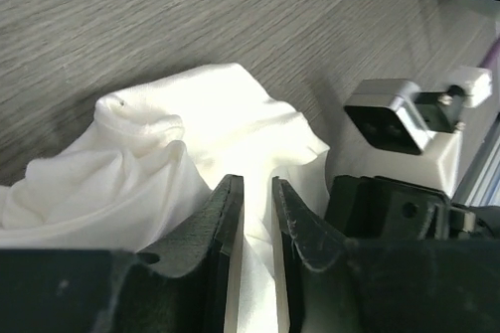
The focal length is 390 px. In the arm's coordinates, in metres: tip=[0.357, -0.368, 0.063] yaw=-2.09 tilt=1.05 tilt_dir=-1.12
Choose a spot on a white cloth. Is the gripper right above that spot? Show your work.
White cloth: at (165, 138)
Going straight down, the gripper lands at: (206, 176)
Error right in the image ≈ -0.022 m
Error up in the image ≈ 0.018 m
Image right, in the arm's axes = (cos(yaw), sin(yaw)) = (cos(-2.09), sin(-2.09)) = (-0.496, -0.868)
Image up, in the arm's axes = (-sin(yaw), cos(yaw)) = (0.868, -0.496)
Move = error right * image right + error up * image up = -0.022 * (-0.496, -0.868) + 0.018 * (0.868, -0.496) = (0.027, 0.010) m
New position = tip + move = (0.357, -0.368) + (0.027, 0.010) = (0.384, -0.358) m
Distance to move = sqrt(0.027^2 + 0.010^2) = 0.029 m
Lined up (within 0.02 m)? 0.029 >= 0.02, so no
